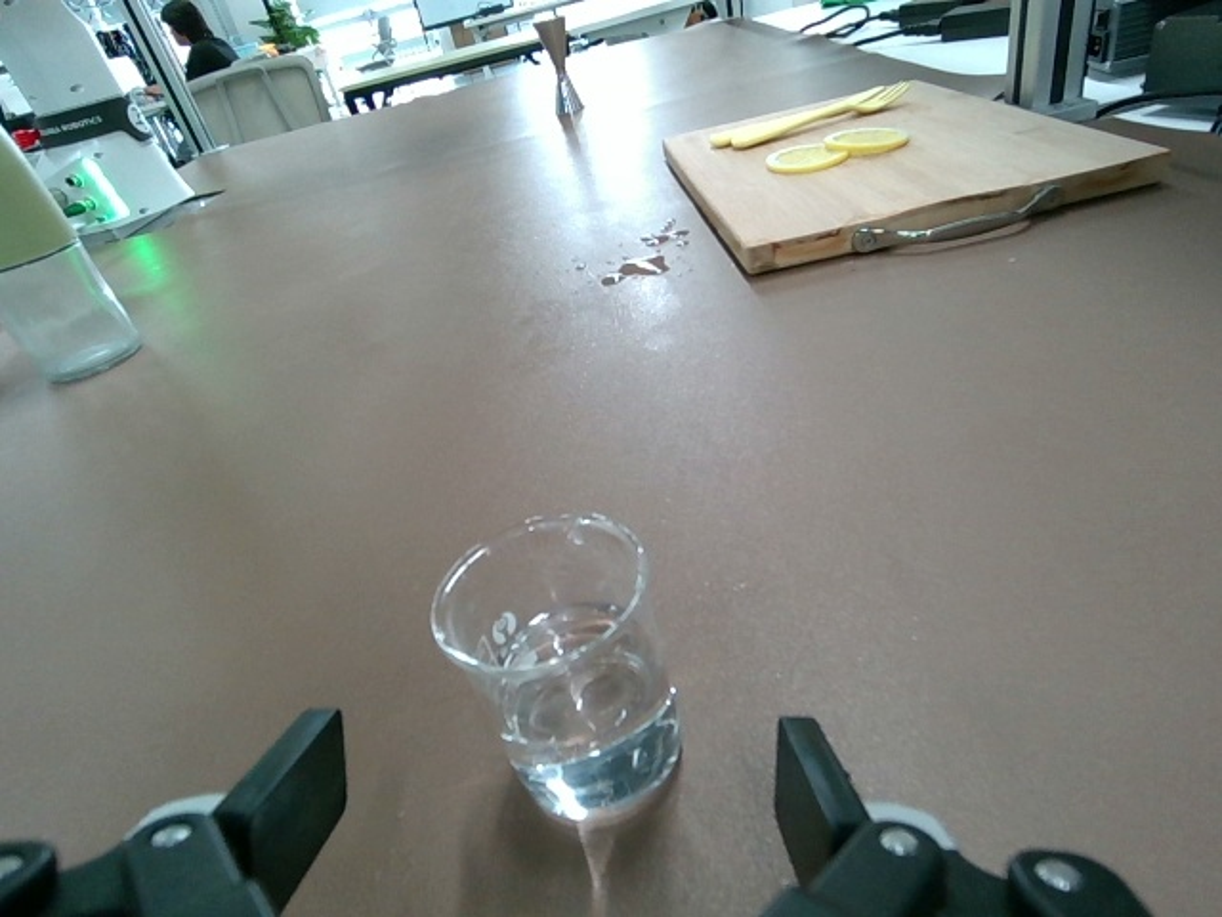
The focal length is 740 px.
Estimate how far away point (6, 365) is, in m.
0.597
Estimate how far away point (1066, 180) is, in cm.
40.2
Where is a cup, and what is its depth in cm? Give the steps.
Pixel: (541, 612)
Endpoints: (503, 534), (658, 790)
Span in pixels = √((658 - 503)² + (790 - 534)²) = 299 px
Physical span ≈ 7.1 cm
Distance = focal length · physical span / span in pixels = 740 · 7.1 / 299 = 17.6 cm
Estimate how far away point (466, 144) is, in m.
0.974
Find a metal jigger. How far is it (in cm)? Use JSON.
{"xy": [554, 37], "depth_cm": 88.9}
